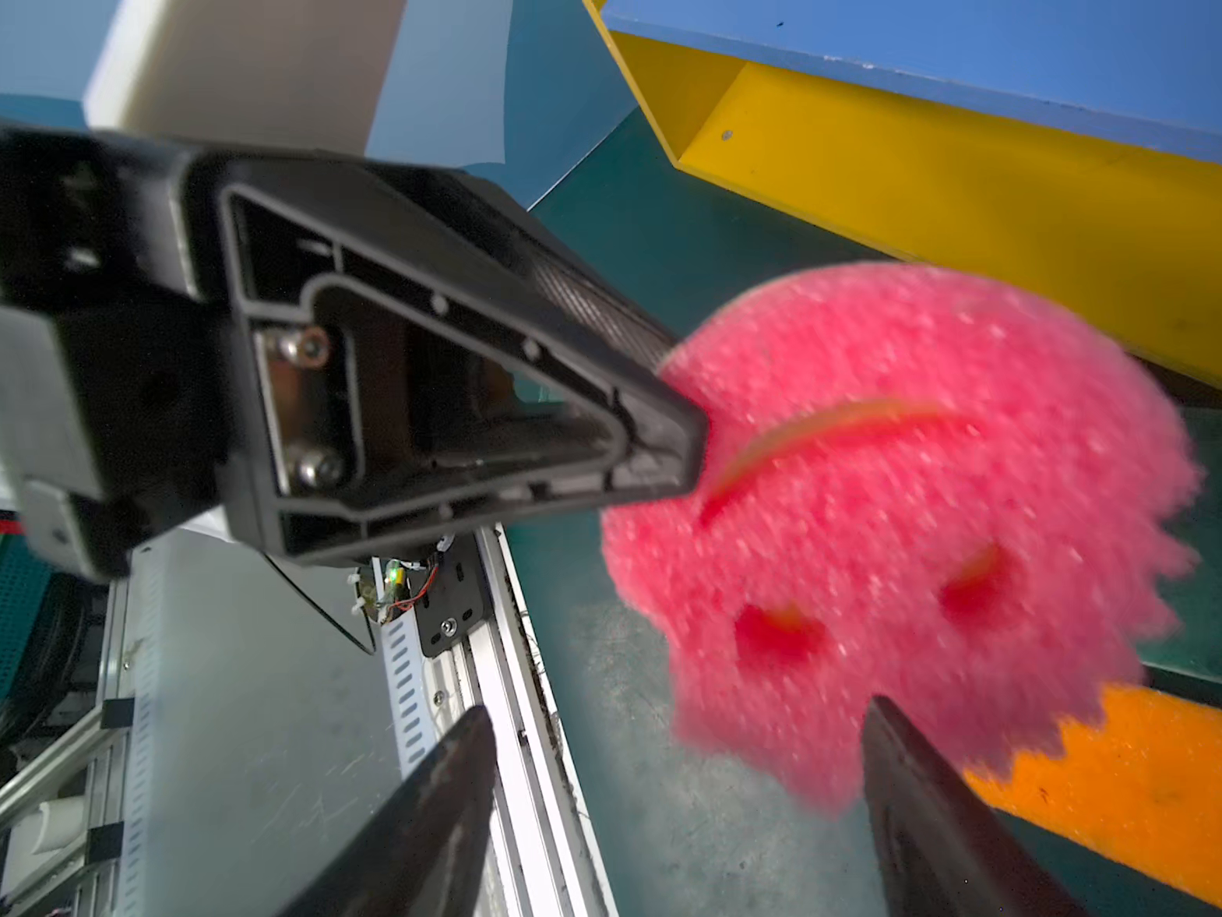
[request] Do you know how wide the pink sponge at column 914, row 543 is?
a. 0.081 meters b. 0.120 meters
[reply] a. 0.081 meters
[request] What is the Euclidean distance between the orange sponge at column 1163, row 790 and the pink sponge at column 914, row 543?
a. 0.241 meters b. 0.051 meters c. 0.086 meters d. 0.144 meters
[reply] a. 0.241 meters
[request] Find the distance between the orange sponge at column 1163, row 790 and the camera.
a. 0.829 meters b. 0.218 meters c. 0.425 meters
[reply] b. 0.218 meters
